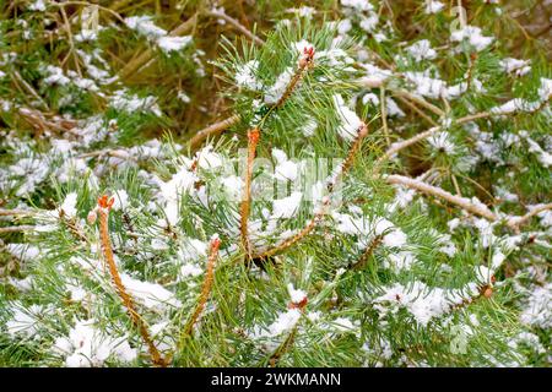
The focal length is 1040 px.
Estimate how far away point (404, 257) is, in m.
0.96
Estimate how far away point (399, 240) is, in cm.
91.5
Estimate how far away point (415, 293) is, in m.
0.96
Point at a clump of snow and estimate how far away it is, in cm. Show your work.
Position in the image: (422, 300)
Endpoints: (374, 303), (477, 293)
Size in the image = √((477 - 374)² + (303 - 293)²) = 103 px
Actual size ≈ 9.5 cm
Depth = focal length × actual size / size in the image = 1040 × 9.5 / 103 = 95.9 cm
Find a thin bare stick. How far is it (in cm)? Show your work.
Position in the image: (119, 283)
Endpoints: (98, 199), (156, 365)
Size in the image = √((156 - 98)² + (365 - 199)²) = 176 px
Actual size ≈ 13.7 cm
Depth = focal length × actual size / size in the image = 1040 × 13.7 / 176 = 81.0 cm
